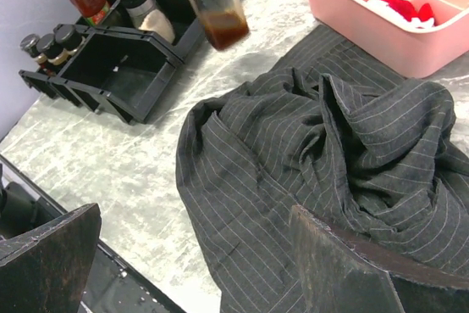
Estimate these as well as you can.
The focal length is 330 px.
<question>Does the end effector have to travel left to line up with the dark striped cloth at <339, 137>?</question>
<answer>No.</answer>
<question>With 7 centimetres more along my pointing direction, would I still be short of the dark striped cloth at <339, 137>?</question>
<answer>Yes.</answer>
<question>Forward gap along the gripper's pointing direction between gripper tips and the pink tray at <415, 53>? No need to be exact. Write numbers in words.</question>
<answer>Twenty-five centimetres.</answer>
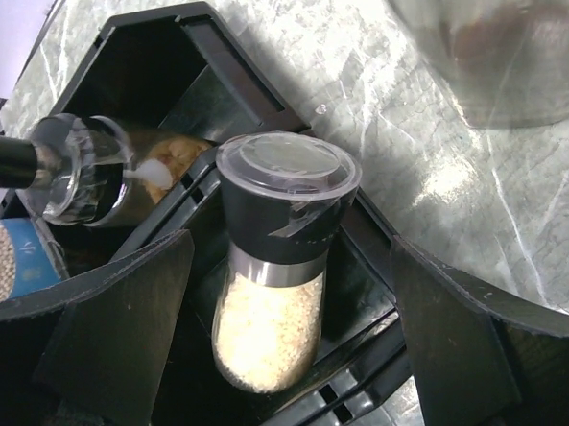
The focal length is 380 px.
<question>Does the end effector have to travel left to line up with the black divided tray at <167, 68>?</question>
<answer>Yes.</answer>
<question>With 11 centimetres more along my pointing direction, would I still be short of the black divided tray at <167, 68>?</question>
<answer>Yes.</answer>
